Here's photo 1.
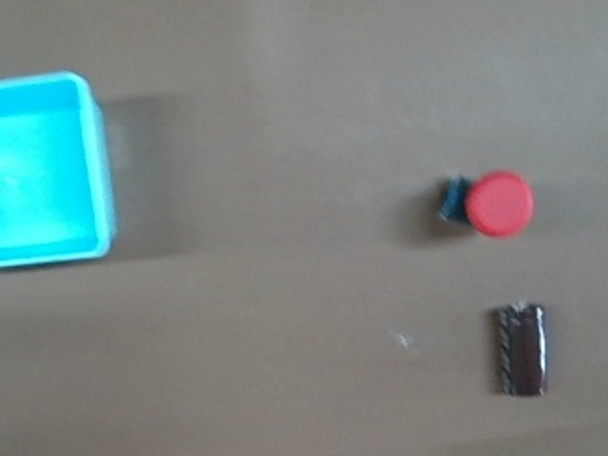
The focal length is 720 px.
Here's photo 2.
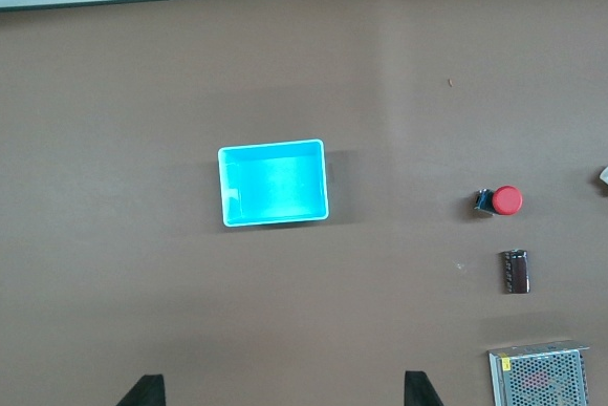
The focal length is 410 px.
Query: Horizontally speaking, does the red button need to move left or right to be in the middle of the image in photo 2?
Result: left
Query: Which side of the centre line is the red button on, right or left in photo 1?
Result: right
